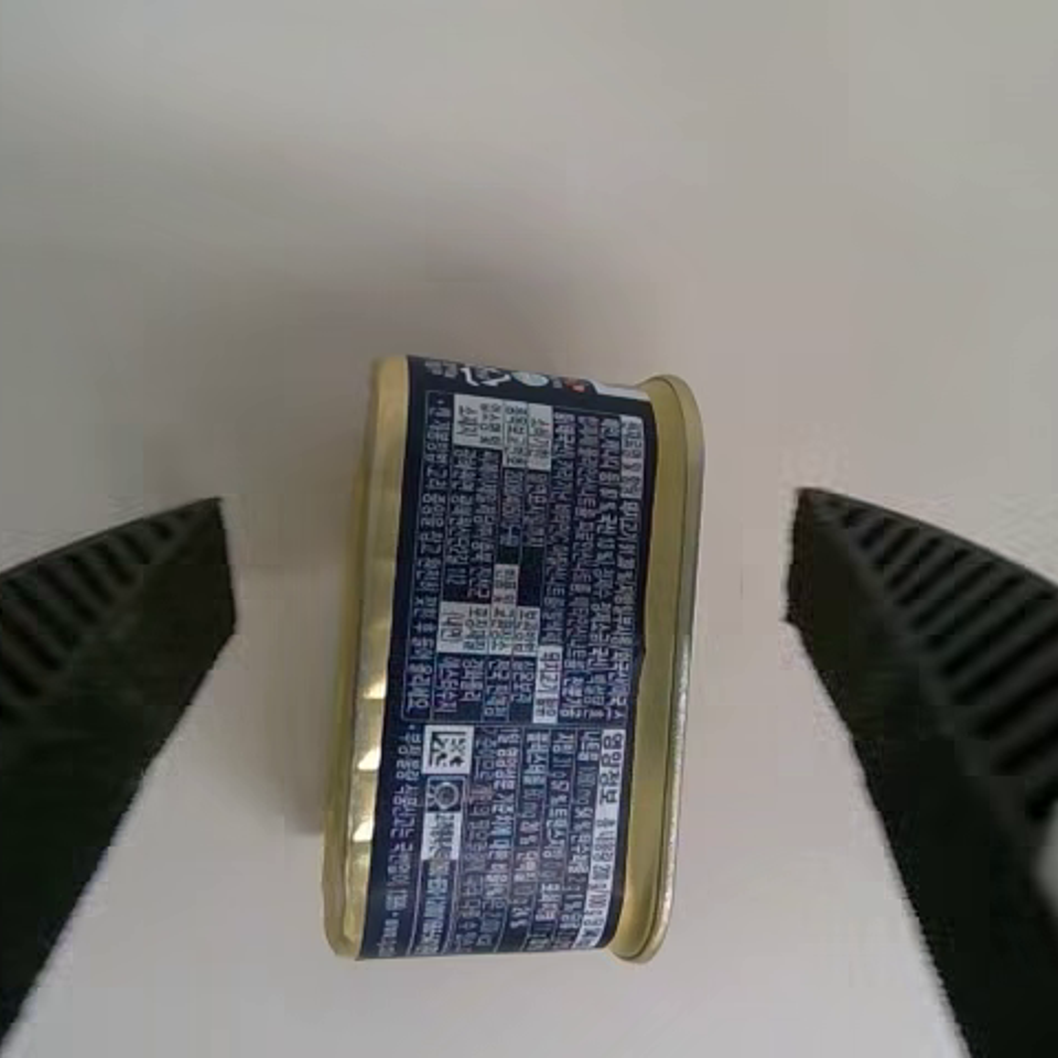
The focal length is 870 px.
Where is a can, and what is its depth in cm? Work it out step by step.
Location: (512, 662)
Edge pixels: (490, 953), (535, 375)
Apparent size = √((535 − 490)² + (953 − 375)²) = 580 px
Physical size ≈ 8.8 cm
Distance = focal length × physical size / apparent size = 870 × 8.8 / 580 = 13.2 cm
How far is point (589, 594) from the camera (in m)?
0.13
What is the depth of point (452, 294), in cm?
17.9
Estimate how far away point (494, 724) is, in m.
0.13
